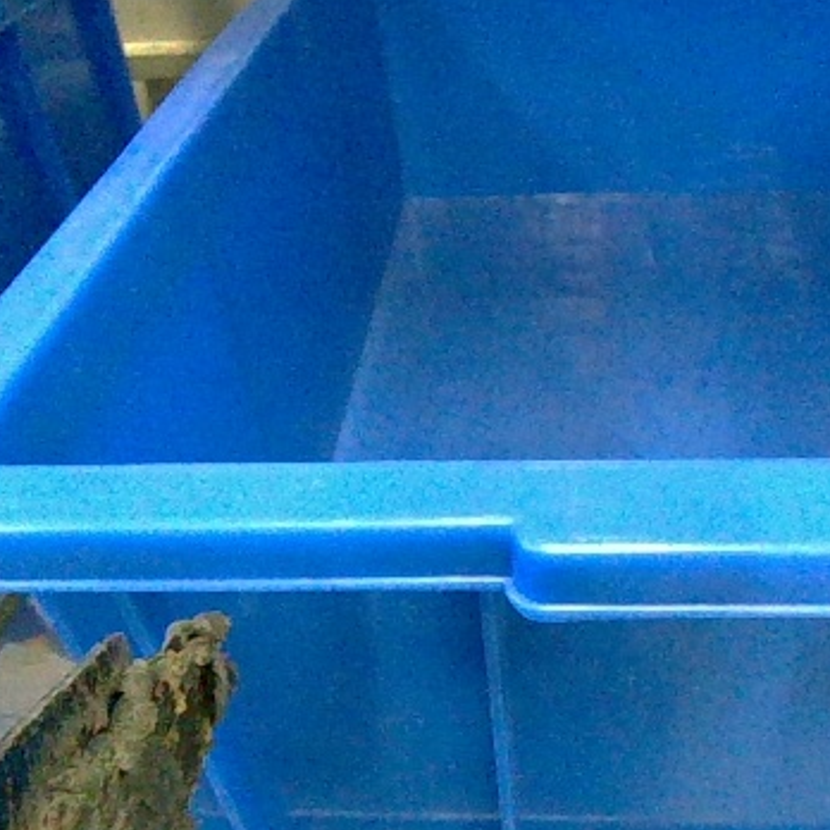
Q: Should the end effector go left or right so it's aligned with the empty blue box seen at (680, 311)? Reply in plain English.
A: That's right.
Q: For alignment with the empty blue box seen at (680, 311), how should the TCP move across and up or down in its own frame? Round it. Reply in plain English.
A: Go 7 cm to the right and 12 cm down.
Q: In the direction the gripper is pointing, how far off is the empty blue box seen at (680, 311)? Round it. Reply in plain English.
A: Estimated 41 cm.
